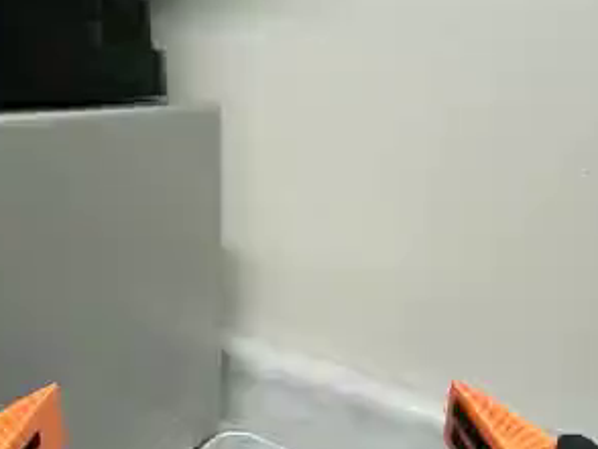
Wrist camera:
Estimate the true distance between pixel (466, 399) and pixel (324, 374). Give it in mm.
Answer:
286 millimetres
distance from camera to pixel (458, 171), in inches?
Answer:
14.7 inches
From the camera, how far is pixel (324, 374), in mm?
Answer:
441 millimetres
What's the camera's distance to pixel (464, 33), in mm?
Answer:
354 millimetres
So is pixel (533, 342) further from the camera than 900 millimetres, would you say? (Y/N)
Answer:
N
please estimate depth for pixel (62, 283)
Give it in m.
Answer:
0.259 metres
